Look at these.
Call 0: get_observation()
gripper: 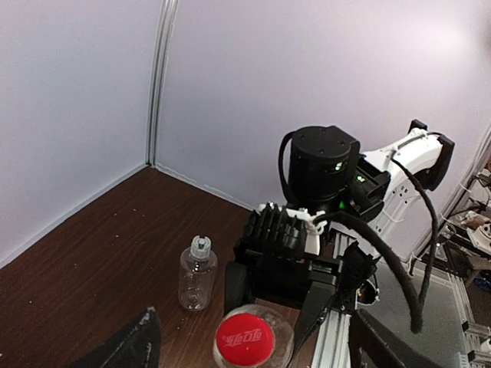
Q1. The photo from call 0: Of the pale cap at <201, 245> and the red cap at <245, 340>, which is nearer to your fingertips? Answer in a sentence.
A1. Between the pale cap at <201, 245> and the red cap at <245, 340>, my fingertips are closest to the red cap.

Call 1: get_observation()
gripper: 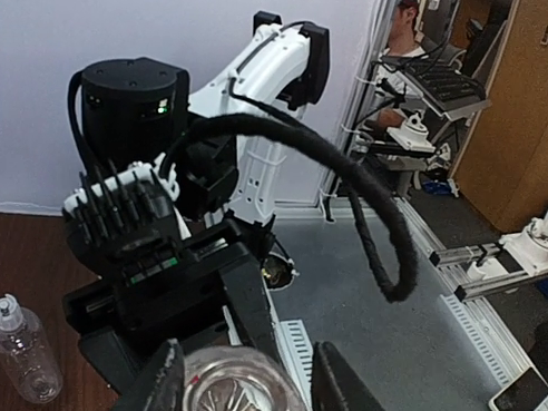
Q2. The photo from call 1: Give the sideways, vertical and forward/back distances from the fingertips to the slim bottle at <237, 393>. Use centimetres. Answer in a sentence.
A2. Seen from the gripper's frame, the fingertips reach the slim bottle at <237, 393> by moving 0 cm to the left, 3 cm down and 1 cm forward.

